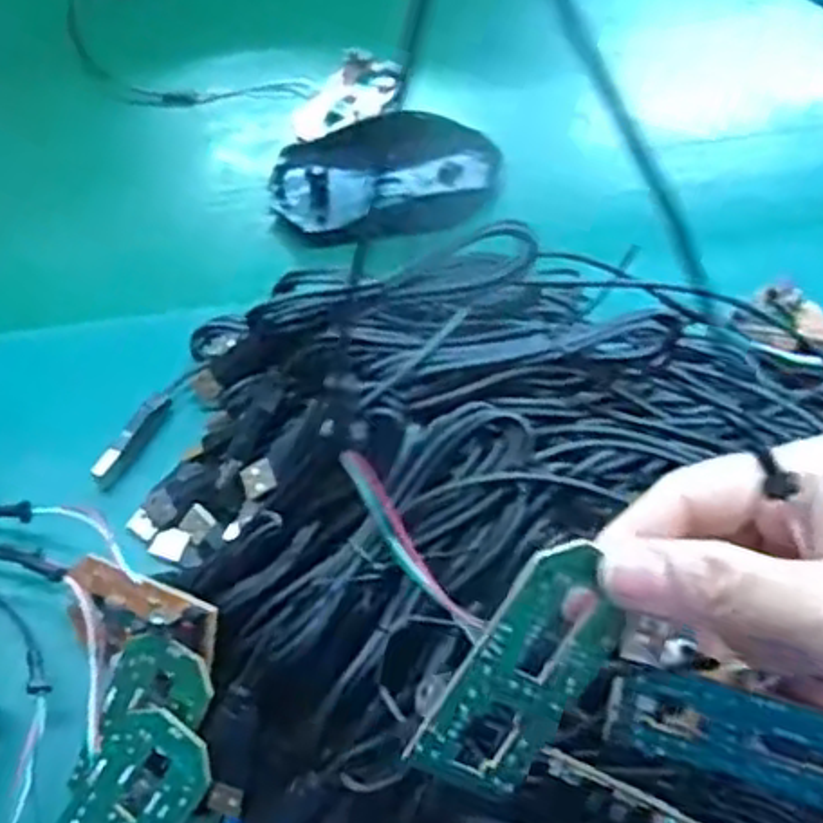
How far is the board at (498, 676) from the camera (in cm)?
25.3
